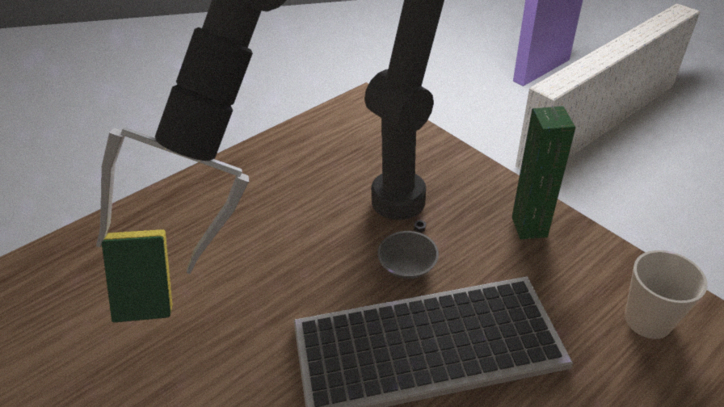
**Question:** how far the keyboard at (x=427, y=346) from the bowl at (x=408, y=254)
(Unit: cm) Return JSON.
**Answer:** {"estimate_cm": 15.5}

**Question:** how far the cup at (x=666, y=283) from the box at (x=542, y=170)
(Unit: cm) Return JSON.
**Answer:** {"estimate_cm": 19.5}

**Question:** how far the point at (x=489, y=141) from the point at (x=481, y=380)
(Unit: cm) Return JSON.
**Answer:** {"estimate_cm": 155.2}

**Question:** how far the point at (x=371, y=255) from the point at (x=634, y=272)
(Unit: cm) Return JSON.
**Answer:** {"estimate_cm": 32.8}

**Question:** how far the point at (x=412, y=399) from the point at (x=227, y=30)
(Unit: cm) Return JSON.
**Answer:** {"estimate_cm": 42.8}

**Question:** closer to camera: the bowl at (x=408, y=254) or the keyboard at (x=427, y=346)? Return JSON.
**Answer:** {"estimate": "keyboard"}

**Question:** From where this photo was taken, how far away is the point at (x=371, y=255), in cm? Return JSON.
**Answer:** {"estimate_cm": 81.1}

